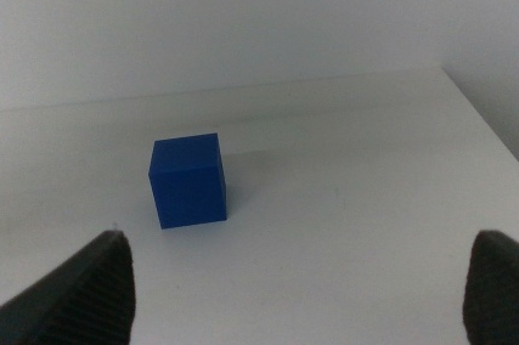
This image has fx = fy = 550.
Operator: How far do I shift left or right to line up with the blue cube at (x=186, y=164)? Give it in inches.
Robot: 2.6 to the left
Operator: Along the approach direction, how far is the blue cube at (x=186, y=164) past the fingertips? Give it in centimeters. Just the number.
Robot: 26.2
